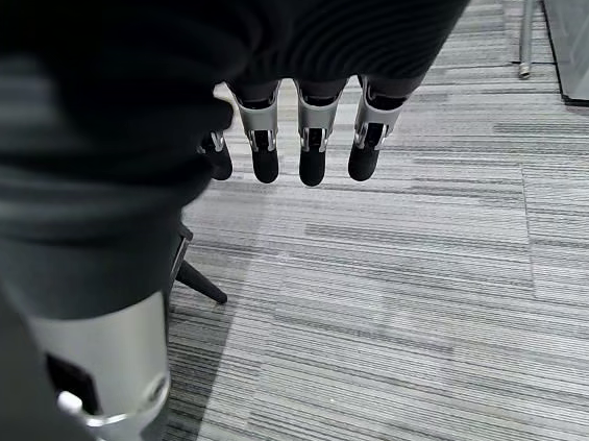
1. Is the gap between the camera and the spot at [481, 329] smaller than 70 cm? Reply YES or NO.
YES
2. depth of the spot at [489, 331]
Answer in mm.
About 568 mm
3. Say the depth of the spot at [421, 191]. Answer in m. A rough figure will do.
About 0.74 m
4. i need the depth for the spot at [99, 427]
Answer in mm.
About 68 mm
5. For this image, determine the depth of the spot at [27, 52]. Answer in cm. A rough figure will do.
About 4 cm
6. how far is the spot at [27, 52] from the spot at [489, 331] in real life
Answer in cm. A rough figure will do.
About 68 cm
